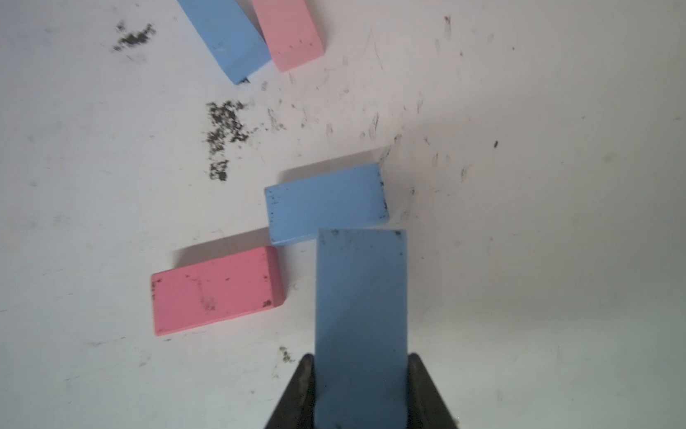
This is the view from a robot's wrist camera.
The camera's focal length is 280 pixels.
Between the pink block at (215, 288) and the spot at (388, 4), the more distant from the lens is the spot at (388, 4).
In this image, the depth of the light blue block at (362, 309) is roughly 8.5 centimetres.
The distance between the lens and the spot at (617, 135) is 13.9 centimetres.
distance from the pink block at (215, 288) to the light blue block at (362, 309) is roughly 8.8 centimetres
